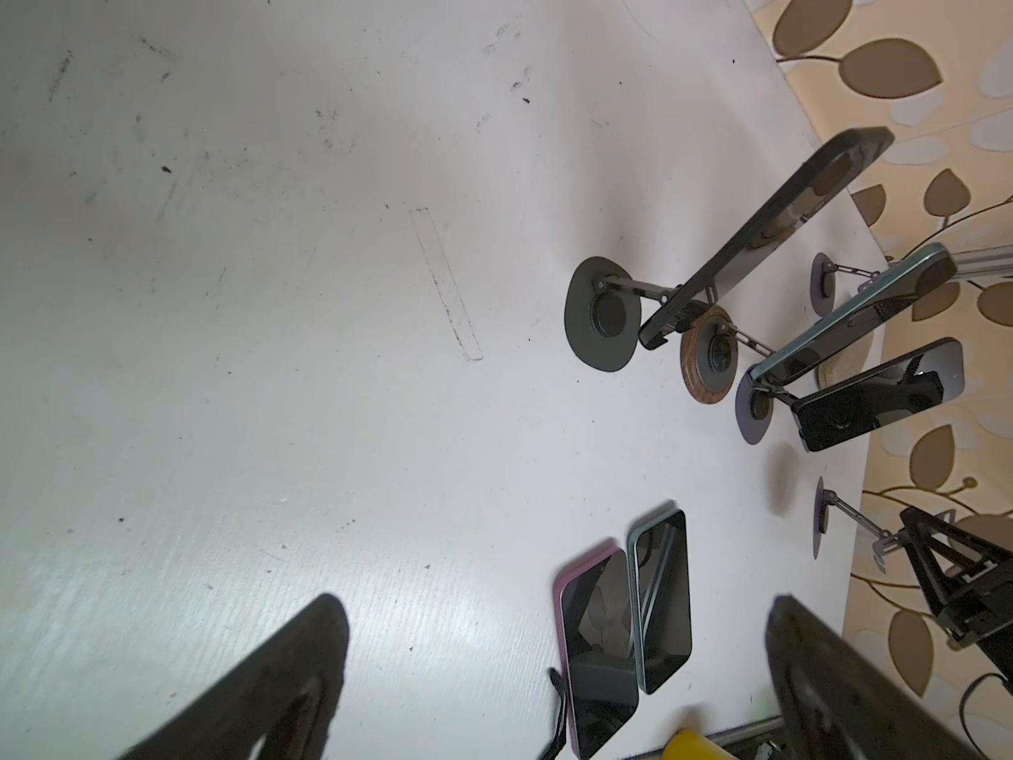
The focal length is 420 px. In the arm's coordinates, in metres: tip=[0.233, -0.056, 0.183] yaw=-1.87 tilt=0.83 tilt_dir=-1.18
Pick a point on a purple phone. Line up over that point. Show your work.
Purple phone: pixel (591, 587)
Spot straight below the gripper: (352, 485)
Error right in the image ≈ 0.166 m
Error up in the image ≈ -0.095 m
Image right, in the arm's axes = (cos(yaw), sin(yaw)) = (cos(-1.87), sin(-1.87)) = (-0.295, -0.956)
Image up, in the arm's axes = (-sin(yaw), cos(yaw)) = (0.956, -0.295)
Move = error right * image right + error up * image up = 0.166 * (-0.295, -0.956) + (-0.095) * (0.956, -0.295) = (-0.140, -0.131) m
Goal = tip + move = (0.233, -0.056) + (-0.140, -0.131) = (0.093, -0.187) m
Length of the move = sqrt((-0.140)^2 + (-0.131)^2) = 0.192 m
Lined up before the move (within 0.02 m)? 0.192 >= 0.02, so no
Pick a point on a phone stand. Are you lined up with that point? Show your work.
Phone stand: pixel (604, 328)
Spot straight below the gripper: (352, 485)
Error right in the image ≈ 0.176 m
Error up in the image ≈ 0.090 m
Image right, in the arm's axes = (cos(yaw), sin(yaw)) = (cos(-1.87), sin(-1.87)) = (-0.295, -0.956)
Image up, in the arm's axes = (-sin(yaw), cos(yaw)) = (0.956, -0.295)
Move = error right * image right + error up * image up = 0.176 * (-0.295, -0.956) + 0.090 * (0.956, -0.295) = (0.034, -0.195) m
Goal = tip + move = (0.233, -0.056) + (0.034, -0.195) = (0.267, -0.251) m
Length of the move = sqrt(0.034^2 + (-0.195)^2) = 0.198 m
Lined up (within 0.02 m)? 0.198 >= 0.02, so no
